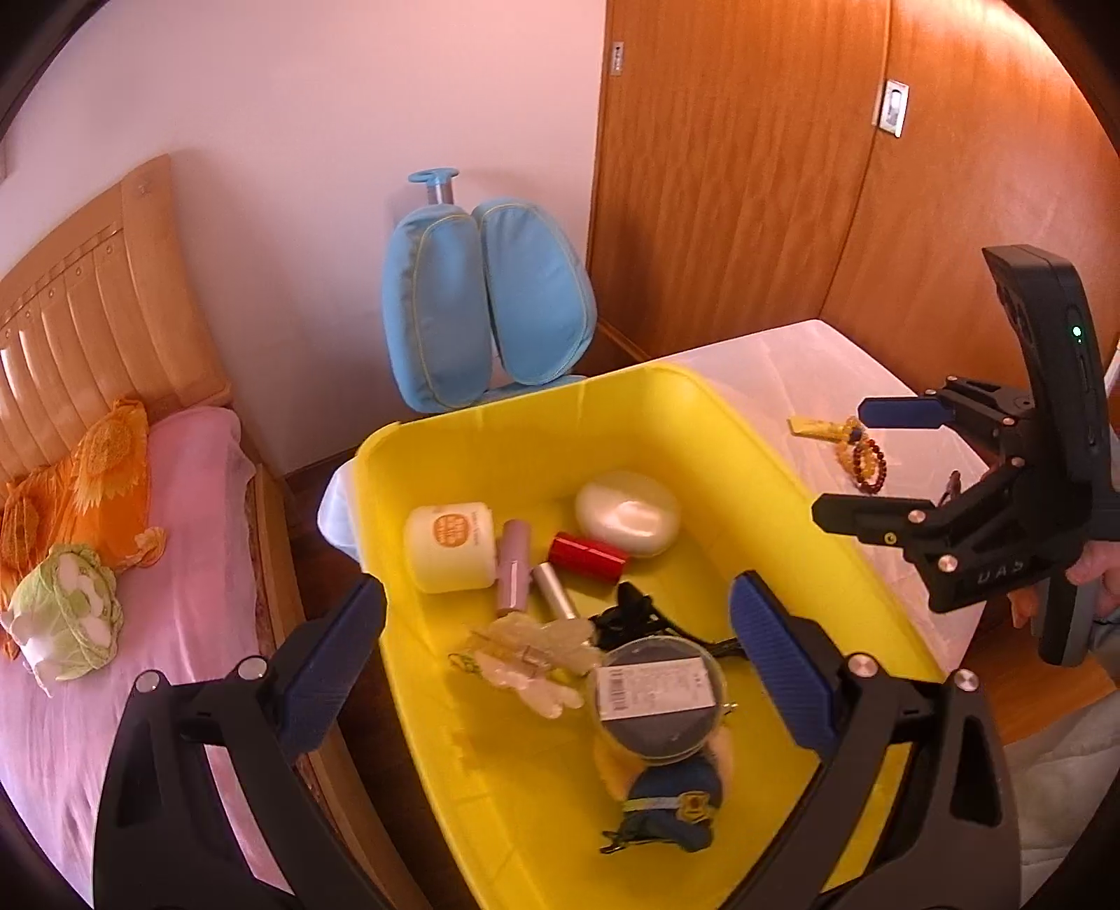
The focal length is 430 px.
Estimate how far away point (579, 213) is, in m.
1.105
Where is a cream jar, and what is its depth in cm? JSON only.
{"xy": [452, 547], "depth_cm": 25.5}
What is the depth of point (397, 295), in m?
0.638
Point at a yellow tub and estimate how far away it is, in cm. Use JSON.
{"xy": [708, 400], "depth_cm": 27.4}
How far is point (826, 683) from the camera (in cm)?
6.2
